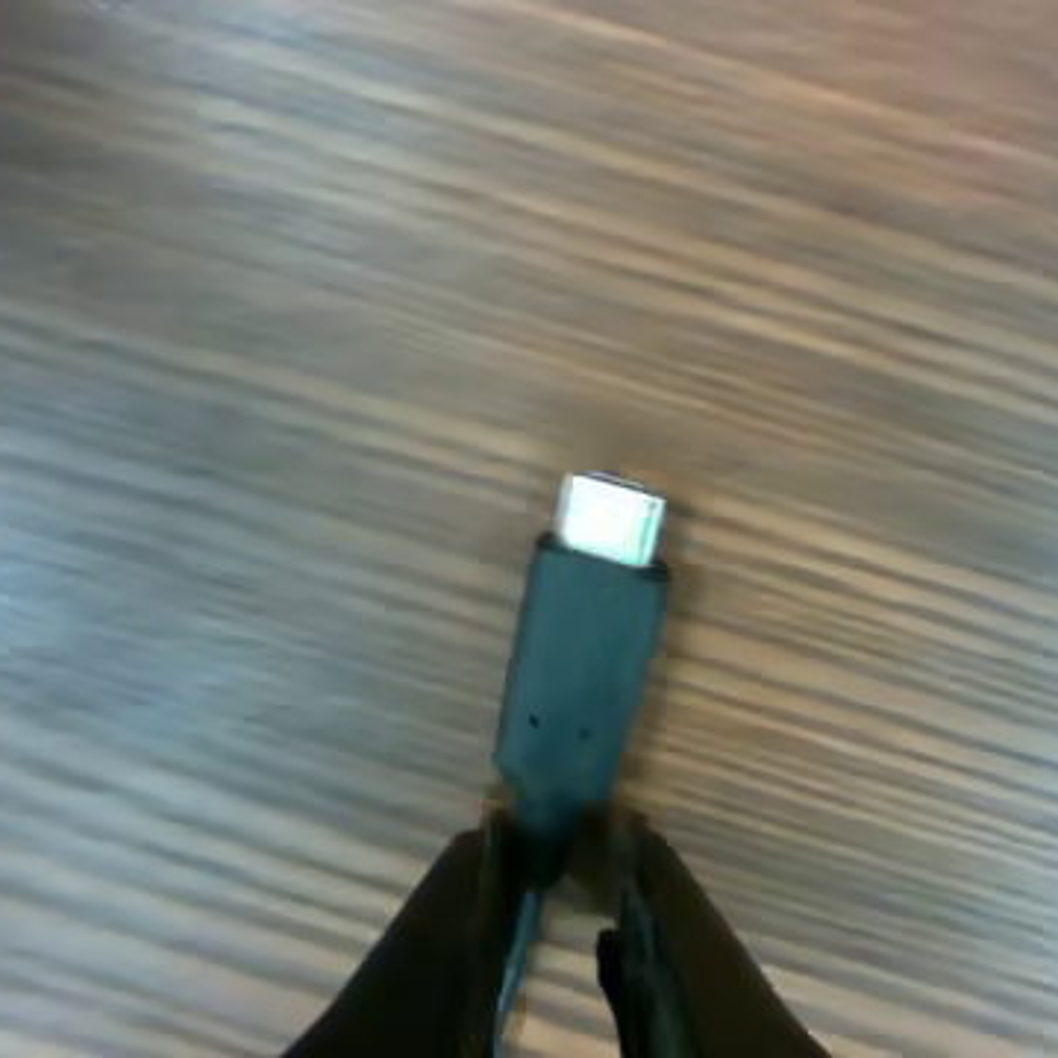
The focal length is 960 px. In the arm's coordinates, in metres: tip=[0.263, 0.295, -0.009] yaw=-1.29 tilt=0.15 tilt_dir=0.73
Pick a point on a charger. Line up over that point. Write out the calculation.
Charger: at (580, 674)
Where the gripper would land: (562, 875)
Offset right in the picture ≈ 0.002 m
Offset up in the picture ≈ 0.022 m
Picture right, in the arm's axes = (cos(yaw), sin(yaw)) = (cos(-1.29), sin(-1.29)) = (0.277, -0.961)
Picture up, in the arm's axes = (-sin(yaw), cos(yaw)) = (0.961, 0.277)
Move = offset right × picture right + offset up × picture up = 0.002 × (0.277, -0.961) + 0.022 × (0.961, 0.277) = (0.022, 0.004) m
Target = tip + move = (0.263, 0.295) + (0.022, 0.004) = (0.285, 0.299) m
Length of the move = √(0.022² + 0.004²) = 0.022 m
Lined up before moving (within 0.02 m)? 0.022 ≥ 0.02, so no
